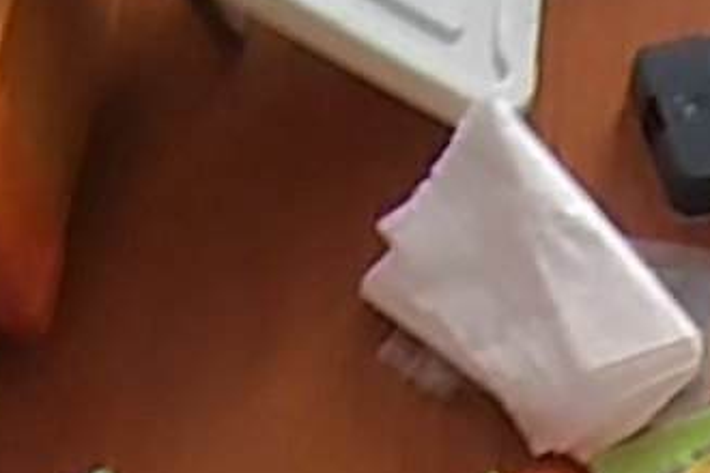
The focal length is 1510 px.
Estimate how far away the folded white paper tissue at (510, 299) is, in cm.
55.6
